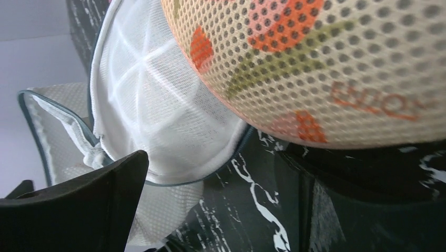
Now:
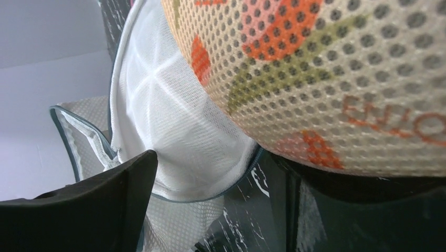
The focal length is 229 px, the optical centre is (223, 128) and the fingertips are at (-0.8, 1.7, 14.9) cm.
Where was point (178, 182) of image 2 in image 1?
[165, 167]
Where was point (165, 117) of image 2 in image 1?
[156, 104]
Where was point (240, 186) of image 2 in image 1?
[218, 173]
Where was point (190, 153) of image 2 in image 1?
[179, 138]
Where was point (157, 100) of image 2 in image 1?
[147, 87]
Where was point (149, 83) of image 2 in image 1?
[138, 70]
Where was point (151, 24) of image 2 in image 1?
[141, 12]
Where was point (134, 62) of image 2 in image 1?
[120, 49]
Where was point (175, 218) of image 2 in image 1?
[156, 204]
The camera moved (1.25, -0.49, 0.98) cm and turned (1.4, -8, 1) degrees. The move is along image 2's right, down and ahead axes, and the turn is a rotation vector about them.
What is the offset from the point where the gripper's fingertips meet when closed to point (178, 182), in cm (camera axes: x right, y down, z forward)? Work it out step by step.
Match in image 1: (165, 167)
Lens distortion: small
Without the rotation = (165, 167) rotated by (-1.4, 8, -1) degrees = (199, 172)
Shift in x = 199 - 178 = 21 px
Pixels from centre = 199 - 223 = -24 px
Depth = (focal length * move right - pixels from centre * move ahead) / shift = (229 * 1.25 - (-24) * 0.98) / 21 = (286.25 - (-23.52)) / 21 = 309.77 / 21 = 14.8 cm
Right of the camera = (x - centre x) * depth / focal length = (178 - 223) * 14.8 / 229 = -2.9 cm
Down from the camera = (y - centre y) * depth / focal length = (182 - 128) * 14.8 / 229 = 3.5 cm
Offset = (right, down, depth) - fingertips = (-2.9, 3.5, 14.8) - (-0.8, 1.7, 14.9) = (-2.1, 1.8, -0.1) cm
Between the fingers? maybe
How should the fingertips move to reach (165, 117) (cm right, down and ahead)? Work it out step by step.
Match in image 1: (156, 104)
Lens distortion: small
Without the rotation = (156, 104) rotated by (-1.4, 8, -1) degrees = (189, 111)
Shift in x = 189 - 165 = 24 px
Pixels from centre = 189 - 223 = -34 px
Depth = (focal length * move right - pixels from centre * move ahead) / shift = (229 * 1.25 - (-34) * 0.98) / 24 = (286.25 - (-33.32)) / 24 = 319.57 / 24 = 13.3 cm
Right of the camera = (x - centre x) * depth / focal length = (165 - 223) * 13.3 / 229 = -3.4 cm
Down from the camera = (y - centre y) * depth / focal length = (117 - 128) * 13.3 / 229 = -0.6 cm
Offset = (right, down, depth) - fingertips = (-3.4, -0.6, 13.3) - (-0.8, 1.7, 14.9) = (-2.6, -2.3, -1.6) cm
Between the fingers? no
